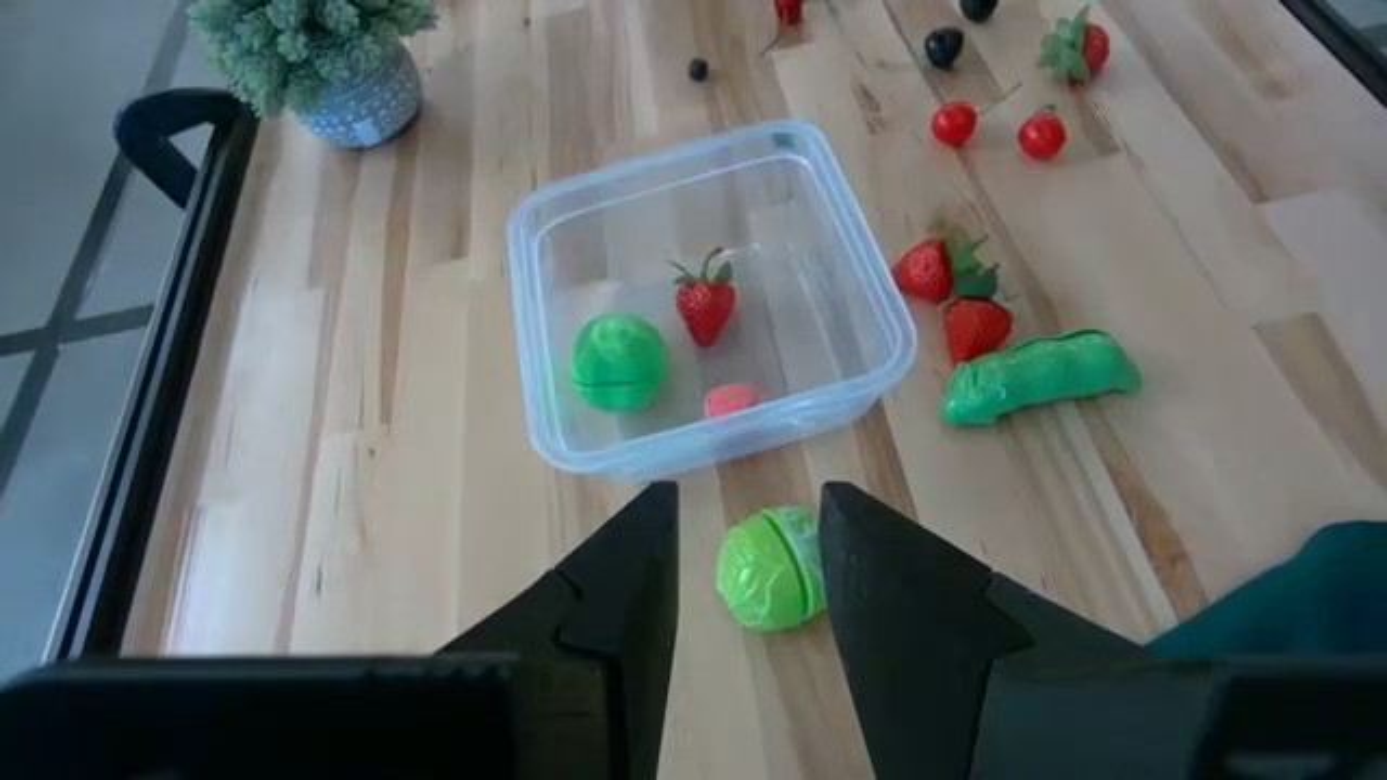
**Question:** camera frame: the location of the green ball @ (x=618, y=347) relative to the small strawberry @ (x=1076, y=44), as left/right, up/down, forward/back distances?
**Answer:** left by 27.9 cm, down by 19.9 cm, back by 9.1 cm

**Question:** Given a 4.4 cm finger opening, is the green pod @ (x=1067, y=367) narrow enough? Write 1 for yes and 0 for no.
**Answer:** 1

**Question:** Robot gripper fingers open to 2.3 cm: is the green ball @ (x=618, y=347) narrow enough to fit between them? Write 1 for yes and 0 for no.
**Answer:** 0

